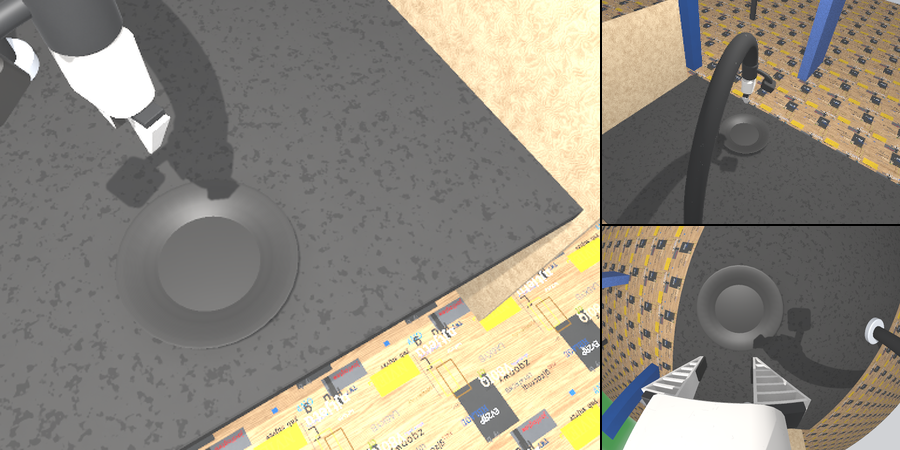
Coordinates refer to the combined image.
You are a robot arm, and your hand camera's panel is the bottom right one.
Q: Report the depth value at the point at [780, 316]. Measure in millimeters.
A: Approximately 297 mm.
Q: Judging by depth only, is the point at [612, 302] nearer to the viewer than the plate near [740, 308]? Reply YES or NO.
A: NO
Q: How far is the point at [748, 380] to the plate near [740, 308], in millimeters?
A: It's about 224 mm.
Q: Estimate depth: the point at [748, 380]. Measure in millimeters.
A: Looks like 398 mm.
